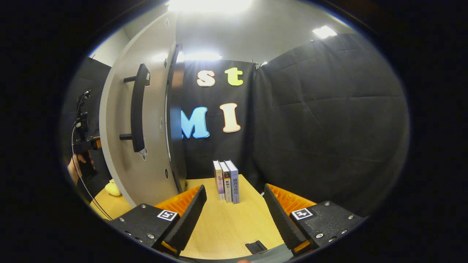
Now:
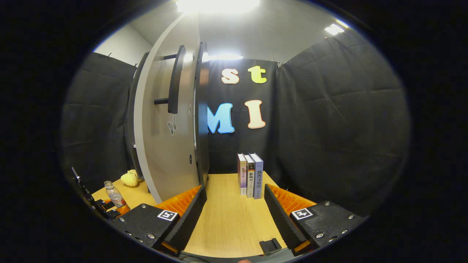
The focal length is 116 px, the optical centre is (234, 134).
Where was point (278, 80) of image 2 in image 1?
[255, 83]
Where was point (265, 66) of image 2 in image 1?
[242, 68]
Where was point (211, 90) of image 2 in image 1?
[186, 93]
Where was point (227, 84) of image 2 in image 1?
[202, 87]
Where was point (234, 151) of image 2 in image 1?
[210, 156]
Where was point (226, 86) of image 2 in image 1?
[201, 88]
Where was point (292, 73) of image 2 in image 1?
[270, 76]
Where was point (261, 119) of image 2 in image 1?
[236, 123]
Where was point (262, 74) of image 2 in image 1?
[239, 76]
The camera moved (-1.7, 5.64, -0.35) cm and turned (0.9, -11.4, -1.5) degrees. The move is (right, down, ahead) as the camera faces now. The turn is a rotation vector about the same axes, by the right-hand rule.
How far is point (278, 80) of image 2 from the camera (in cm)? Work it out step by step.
In image 1: (255, 83)
Lens distortion: too large to triangulate
Depth ≈ 103.9 cm
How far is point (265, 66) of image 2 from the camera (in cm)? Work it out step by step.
In image 1: (242, 68)
Lens distortion: too large to triangulate
Depth ≈ 110.2 cm
